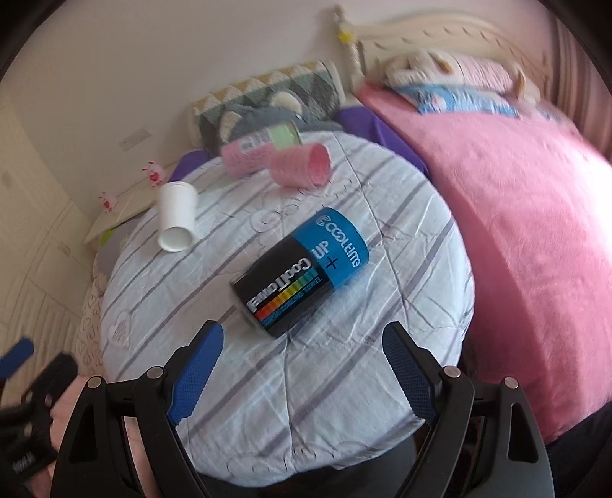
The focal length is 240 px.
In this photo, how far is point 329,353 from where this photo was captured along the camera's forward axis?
185 millimetres

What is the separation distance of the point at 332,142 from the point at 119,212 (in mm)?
1417

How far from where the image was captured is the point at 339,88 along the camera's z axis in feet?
2.774

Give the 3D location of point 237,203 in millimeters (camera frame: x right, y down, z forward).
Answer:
(-99, -91, 346)

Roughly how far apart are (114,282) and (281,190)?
1.095 ft

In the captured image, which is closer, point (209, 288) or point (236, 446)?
point (236, 446)

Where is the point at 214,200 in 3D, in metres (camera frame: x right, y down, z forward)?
(-0.148, -0.104, 0.371)

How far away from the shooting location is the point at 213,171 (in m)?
0.440

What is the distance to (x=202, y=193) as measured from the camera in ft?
1.307

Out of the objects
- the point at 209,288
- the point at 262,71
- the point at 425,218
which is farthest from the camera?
the point at 262,71

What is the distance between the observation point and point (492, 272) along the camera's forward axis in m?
0.370

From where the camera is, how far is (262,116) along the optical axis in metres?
0.809

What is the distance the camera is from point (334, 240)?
7.22 inches

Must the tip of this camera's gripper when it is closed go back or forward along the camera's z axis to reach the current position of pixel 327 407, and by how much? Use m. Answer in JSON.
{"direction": "forward", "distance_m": 0.029}

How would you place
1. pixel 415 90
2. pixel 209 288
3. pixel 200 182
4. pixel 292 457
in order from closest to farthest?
1. pixel 292 457
2. pixel 209 288
3. pixel 200 182
4. pixel 415 90

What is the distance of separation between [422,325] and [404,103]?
1.015 m

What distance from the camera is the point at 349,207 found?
0.279m

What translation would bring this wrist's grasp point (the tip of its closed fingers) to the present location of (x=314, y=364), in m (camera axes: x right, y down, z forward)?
(0.010, 0.047, 0.053)

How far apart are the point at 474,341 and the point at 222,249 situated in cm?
56.2

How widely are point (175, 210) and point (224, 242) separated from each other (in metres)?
0.090

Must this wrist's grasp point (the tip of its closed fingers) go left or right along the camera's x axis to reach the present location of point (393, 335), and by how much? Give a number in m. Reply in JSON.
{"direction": "right", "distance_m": 0.040}

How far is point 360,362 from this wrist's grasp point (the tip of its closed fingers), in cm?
7.7

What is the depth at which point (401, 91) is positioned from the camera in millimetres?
783

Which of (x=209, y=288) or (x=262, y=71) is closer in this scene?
(x=209, y=288)

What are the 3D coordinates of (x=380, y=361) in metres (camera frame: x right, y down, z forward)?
(0.063, 0.078, 0.170)

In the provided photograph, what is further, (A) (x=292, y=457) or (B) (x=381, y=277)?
(B) (x=381, y=277)

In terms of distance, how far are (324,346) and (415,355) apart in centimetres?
11.8
